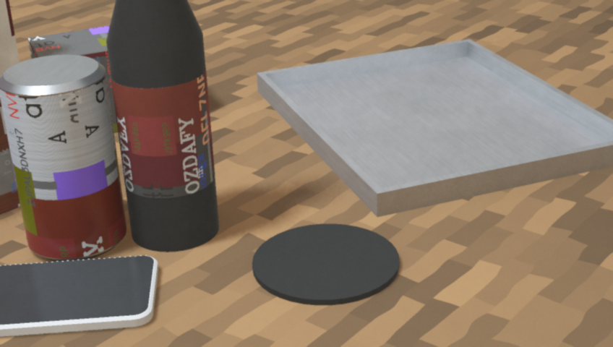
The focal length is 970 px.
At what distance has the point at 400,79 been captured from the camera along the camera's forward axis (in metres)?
0.905

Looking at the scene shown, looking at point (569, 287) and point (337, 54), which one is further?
point (337, 54)

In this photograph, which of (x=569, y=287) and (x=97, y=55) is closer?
(x=569, y=287)

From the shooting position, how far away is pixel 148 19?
0.575m

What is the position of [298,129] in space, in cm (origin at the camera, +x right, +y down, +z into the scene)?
(-0.6, -3.7, 80.1)

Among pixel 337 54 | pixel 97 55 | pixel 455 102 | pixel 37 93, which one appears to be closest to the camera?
pixel 37 93

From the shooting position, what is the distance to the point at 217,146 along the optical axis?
31.05 inches

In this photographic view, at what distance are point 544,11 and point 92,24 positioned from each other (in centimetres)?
51.5

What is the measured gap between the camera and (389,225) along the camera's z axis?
0.659 m

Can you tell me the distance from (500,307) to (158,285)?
209 mm

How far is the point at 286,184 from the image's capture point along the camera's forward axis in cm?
72.1

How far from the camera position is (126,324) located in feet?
1.830

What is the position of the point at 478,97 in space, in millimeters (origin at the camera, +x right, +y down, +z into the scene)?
(152, -67, 856)

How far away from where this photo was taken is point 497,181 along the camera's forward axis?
69.5cm

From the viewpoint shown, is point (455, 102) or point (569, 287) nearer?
point (569, 287)

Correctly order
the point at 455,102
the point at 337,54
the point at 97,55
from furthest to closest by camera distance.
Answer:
the point at 337,54
the point at 455,102
the point at 97,55

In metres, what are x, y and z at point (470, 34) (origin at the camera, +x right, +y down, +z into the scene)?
(0.175, -0.148, 1.029)

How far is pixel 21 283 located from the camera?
0.593 meters

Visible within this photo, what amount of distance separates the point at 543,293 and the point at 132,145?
0.881 ft

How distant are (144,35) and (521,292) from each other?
0.273m

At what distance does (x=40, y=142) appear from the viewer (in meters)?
0.589

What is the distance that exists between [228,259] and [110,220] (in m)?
0.081

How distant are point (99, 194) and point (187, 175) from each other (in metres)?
0.057
